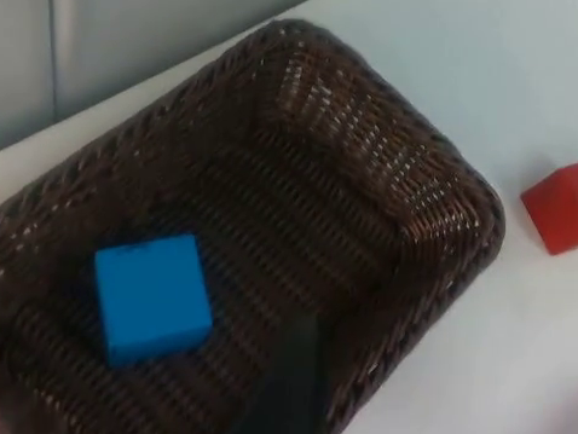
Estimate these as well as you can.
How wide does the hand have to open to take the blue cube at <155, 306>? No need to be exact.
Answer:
5 cm.
